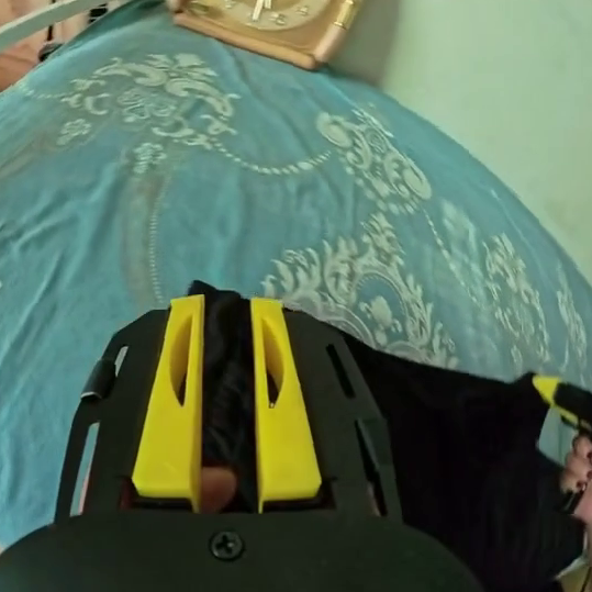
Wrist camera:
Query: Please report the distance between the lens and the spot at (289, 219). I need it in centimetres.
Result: Around 38.6 centimetres.
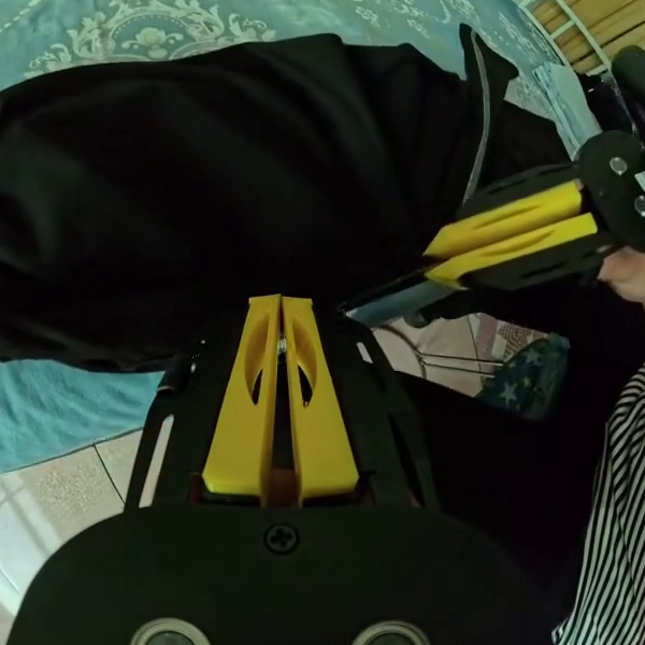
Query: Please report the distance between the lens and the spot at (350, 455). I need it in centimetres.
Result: Around 7.0 centimetres.
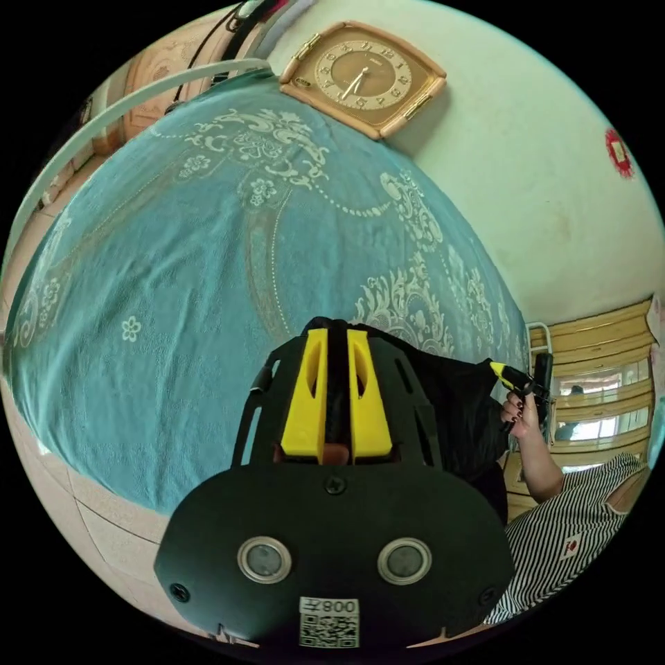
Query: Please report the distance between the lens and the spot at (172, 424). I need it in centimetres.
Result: Around 14.0 centimetres.
